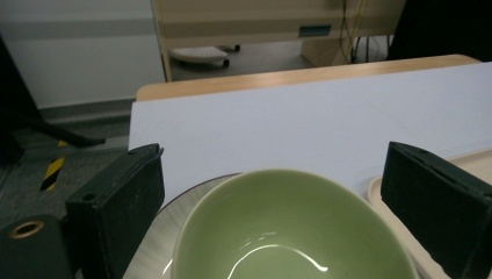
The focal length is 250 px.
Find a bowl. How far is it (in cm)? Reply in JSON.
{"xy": [290, 229], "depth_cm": 18.7}
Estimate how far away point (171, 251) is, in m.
0.193
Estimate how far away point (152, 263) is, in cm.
18.1
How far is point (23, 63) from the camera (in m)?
1.123
